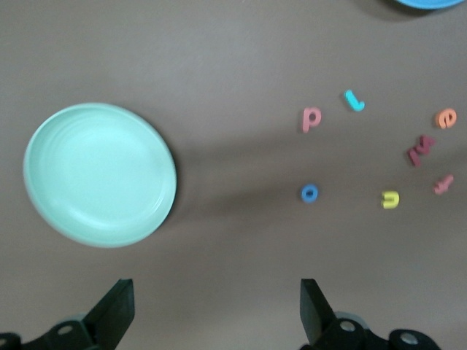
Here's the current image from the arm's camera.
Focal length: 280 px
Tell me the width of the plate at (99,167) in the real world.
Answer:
19.6 cm
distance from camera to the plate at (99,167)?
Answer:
39.3 cm
